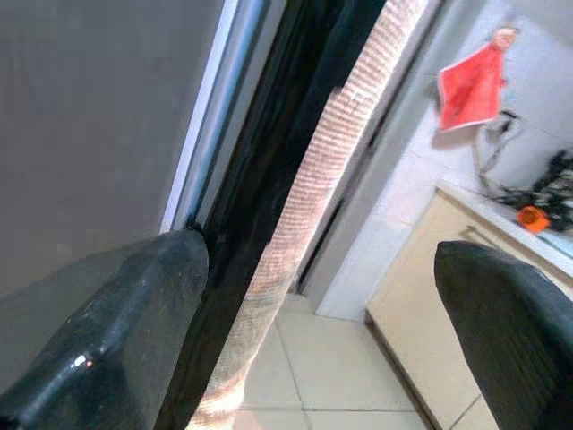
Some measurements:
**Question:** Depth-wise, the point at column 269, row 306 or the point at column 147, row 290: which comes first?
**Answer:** point at column 147, row 290

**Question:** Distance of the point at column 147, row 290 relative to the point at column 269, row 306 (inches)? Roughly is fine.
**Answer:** 2

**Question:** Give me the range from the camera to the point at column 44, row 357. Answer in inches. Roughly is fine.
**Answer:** 2

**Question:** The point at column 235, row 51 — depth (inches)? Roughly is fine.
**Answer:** 3

